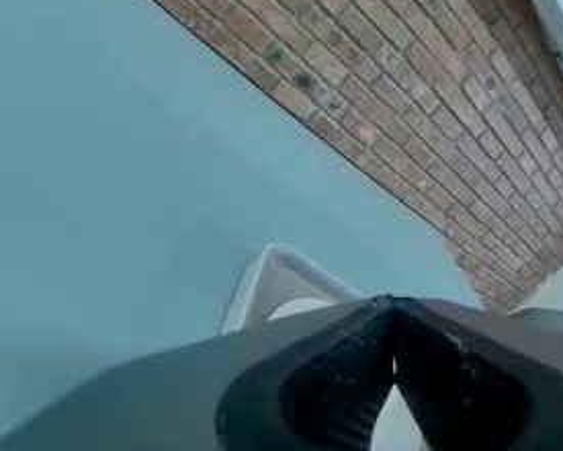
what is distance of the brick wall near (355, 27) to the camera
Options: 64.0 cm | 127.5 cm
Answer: 64.0 cm
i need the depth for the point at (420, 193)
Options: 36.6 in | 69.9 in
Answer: 36.6 in
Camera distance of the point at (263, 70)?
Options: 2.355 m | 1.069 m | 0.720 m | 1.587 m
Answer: 0.720 m
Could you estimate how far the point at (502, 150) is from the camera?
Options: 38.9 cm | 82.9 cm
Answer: 82.9 cm
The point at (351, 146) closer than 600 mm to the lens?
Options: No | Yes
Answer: No
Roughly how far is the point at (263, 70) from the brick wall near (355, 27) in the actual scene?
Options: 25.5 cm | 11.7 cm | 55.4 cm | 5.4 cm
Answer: 25.5 cm
